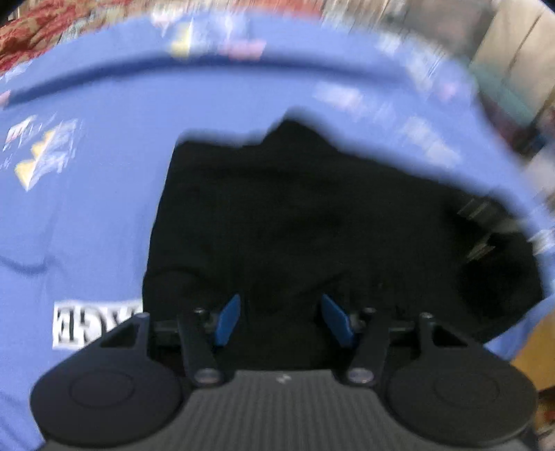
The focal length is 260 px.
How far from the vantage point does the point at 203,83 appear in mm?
363

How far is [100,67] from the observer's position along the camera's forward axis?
0.32m

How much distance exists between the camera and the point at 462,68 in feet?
1.99

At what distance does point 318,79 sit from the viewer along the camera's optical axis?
45.0 centimetres

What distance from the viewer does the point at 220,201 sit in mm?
195

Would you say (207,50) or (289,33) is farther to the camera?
(289,33)

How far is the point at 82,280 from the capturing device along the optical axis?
0.15m

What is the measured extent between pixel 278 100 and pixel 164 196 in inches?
10.41

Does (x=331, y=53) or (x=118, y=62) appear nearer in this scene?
(x=118, y=62)

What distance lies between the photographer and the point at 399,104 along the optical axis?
463 millimetres

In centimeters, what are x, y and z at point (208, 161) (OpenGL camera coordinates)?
(-6.6, 6.8, -21.3)

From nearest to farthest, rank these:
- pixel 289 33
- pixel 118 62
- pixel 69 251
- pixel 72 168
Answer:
pixel 69 251 → pixel 72 168 → pixel 118 62 → pixel 289 33

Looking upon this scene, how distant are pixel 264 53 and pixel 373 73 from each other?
260 millimetres

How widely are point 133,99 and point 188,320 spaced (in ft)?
1.26

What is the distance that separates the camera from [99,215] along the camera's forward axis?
0.18 m

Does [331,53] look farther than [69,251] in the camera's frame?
Yes

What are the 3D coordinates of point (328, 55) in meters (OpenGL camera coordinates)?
(0.094, 0.389, -0.444)

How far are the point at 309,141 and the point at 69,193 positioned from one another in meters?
0.25

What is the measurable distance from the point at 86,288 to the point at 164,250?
0.07 m

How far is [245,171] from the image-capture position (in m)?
0.21

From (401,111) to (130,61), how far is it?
0.54 m

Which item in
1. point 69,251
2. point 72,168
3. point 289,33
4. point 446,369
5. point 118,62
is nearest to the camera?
point 446,369

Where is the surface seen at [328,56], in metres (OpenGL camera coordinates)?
(0.094, 0.388, -0.444)
